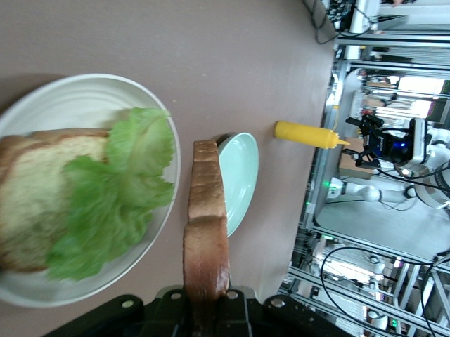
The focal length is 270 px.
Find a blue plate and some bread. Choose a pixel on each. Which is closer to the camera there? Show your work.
Blue plate: pixel (238, 152), depth ≈ 51.8 cm
Bread: pixel (205, 240), depth ≈ 11.7 cm
Compare the depths: 11.7 < 51.8
Closer to the camera: bread
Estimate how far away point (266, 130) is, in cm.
66.4
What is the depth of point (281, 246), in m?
1.194
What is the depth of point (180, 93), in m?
0.343
